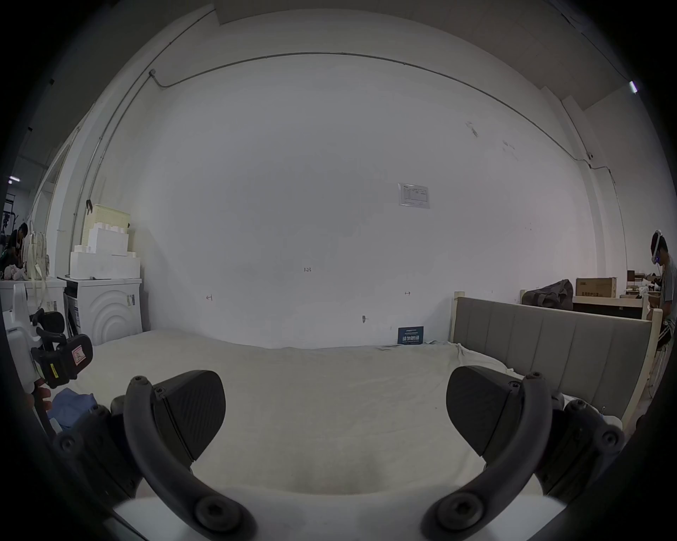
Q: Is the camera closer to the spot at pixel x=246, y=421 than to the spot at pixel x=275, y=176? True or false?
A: True.
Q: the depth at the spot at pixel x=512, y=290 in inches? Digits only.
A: 49
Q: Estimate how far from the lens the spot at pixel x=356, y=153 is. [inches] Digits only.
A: 47
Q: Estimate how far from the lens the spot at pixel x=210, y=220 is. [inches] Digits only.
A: 44
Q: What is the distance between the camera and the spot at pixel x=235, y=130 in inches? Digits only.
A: 45
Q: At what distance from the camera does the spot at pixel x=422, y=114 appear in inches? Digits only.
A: 49
